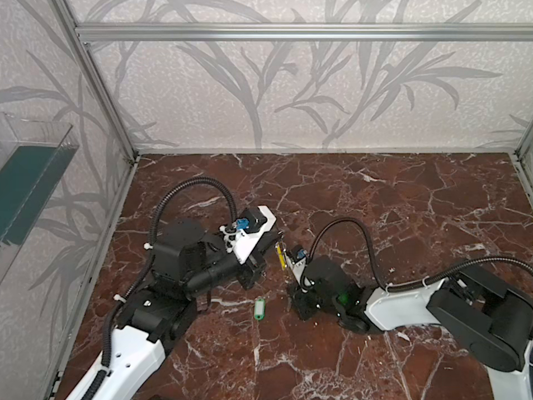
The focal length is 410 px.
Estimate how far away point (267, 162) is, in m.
1.220
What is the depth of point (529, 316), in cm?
53.4
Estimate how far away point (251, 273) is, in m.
0.638
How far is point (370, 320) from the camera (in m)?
0.699
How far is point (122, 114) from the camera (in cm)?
115.7
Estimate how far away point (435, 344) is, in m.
0.879
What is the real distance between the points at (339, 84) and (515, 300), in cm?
73.5
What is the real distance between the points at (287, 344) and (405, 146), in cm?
70.9
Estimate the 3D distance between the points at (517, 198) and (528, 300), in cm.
68.2
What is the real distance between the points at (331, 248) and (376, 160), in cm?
33.5
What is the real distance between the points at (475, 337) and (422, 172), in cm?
73.4
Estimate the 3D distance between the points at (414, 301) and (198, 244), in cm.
31.7
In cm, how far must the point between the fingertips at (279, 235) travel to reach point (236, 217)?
14.8
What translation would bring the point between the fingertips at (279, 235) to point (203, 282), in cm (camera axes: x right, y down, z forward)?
-10.5, 5.6, -11.7
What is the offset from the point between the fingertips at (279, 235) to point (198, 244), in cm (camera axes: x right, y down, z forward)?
-10.0, -0.8, -16.5
